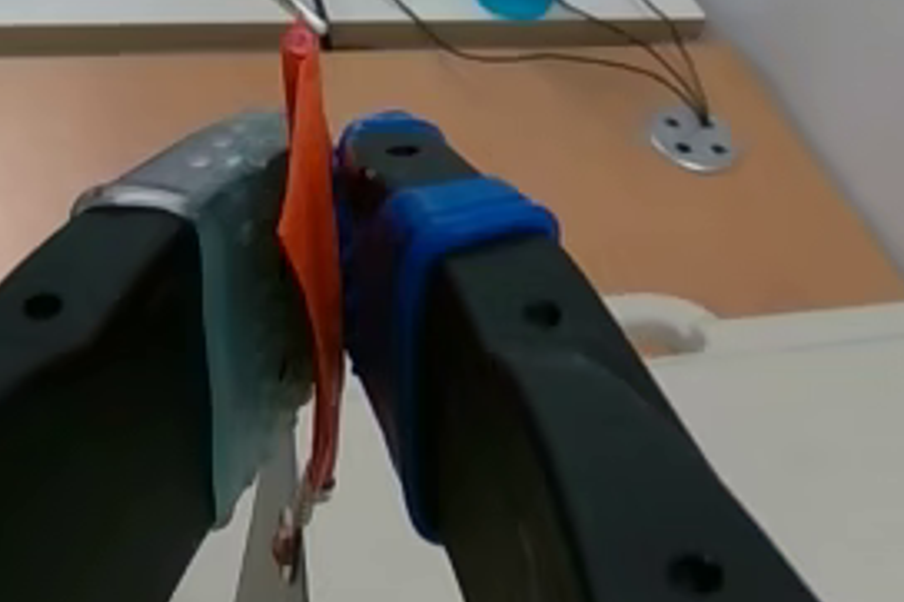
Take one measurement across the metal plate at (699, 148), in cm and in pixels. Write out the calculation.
Real span ≈ 7.0 cm
Edges: (652, 123), (736, 161)
Span in the image = √((736 - 652)² + (161 - 123)²) = 92 px
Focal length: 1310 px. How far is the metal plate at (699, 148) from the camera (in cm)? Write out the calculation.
Distance from the camera = focal length × real span / span in the image = 1310 × 7.0 / 92 = 99.7 cm
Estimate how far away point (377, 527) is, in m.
0.444
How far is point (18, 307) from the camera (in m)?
0.089
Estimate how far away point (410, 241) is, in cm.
10.2
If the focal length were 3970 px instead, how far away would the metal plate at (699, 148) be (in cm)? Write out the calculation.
Distance from the camera = focal length × real span / span in the image = 3970 × 7.0 / 92 = 302.1 cm
